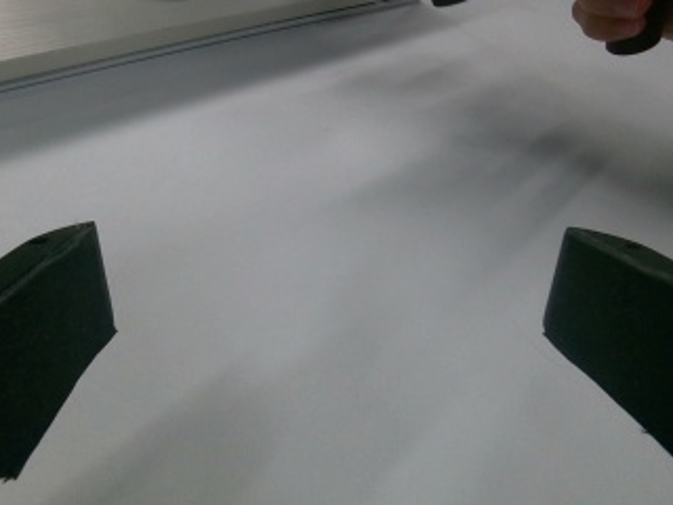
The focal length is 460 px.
Depth estimate for point <200, 480>, please. Use mm. A rough figure will do. 120 mm
Distance, the white worktop at <314, 211> to the pale metal rail at <93, 64> in mm? A rough figure will do. 136 mm
What's the spatial distance between point <200, 480> and point <263, 333> in mm? A rough figure will do. 49 mm
how far is point <289, 30> from point <110, 57> in real life
Use mm. A rough figure will do. 122 mm
How far does the white worktop at <314, 211> lie from the point of view of this shot in mm? A rough figure will do. 196 mm
Which has more distance from the camera: point <49, 266> or the pale metal rail at <93, 64>? the pale metal rail at <93, 64>
Which is nearer in depth, point <175, 85> or point <263, 333>? point <263, 333>
Measure how far point <49, 266> and point <175, 85> are from each other. Use mm. A rough figure will do. 187 mm
